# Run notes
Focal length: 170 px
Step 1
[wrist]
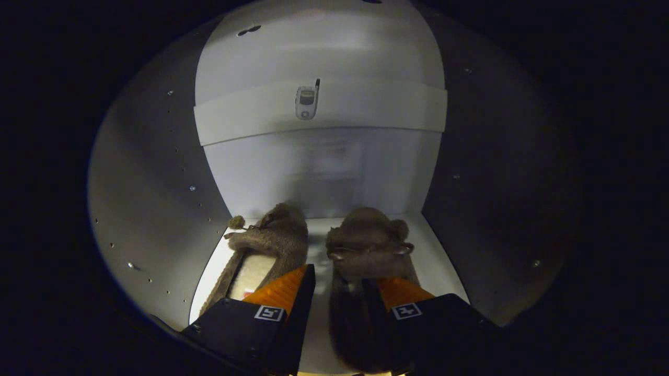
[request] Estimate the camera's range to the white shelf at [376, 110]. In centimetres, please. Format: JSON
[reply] {"estimate_cm": 17.5}
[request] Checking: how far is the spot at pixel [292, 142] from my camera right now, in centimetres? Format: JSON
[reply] {"estimate_cm": 19.6}
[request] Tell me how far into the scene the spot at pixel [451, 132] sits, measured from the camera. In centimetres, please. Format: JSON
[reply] {"estimate_cm": 17.1}
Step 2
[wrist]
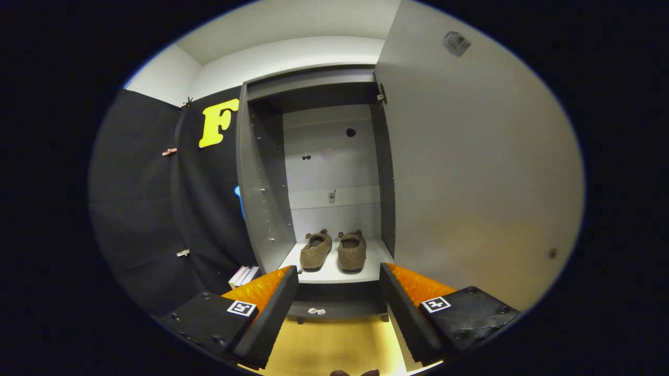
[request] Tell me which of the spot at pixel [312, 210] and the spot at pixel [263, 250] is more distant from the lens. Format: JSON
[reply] {"estimate": "spot at pixel [312, 210]"}
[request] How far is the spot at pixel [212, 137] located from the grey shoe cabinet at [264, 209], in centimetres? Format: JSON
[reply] {"estimate_cm": 60.2}
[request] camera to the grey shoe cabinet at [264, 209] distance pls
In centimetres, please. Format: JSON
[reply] {"estimate_cm": 42.8}
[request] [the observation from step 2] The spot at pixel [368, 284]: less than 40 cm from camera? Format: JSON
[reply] {"estimate": false}
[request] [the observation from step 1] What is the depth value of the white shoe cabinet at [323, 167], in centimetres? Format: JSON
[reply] {"estimate_cm": 21.9}
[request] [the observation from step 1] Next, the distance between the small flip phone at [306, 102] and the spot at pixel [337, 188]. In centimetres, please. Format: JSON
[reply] {"estimate_cm": 13.7}
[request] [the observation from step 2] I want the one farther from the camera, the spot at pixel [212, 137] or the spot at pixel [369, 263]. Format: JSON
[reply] {"estimate": "spot at pixel [212, 137]"}
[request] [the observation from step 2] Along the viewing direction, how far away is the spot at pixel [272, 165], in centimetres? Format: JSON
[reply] {"estimate_cm": 49.9}
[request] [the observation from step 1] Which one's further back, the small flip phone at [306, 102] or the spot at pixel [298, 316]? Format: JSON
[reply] {"estimate": "small flip phone at [306, 102]"}
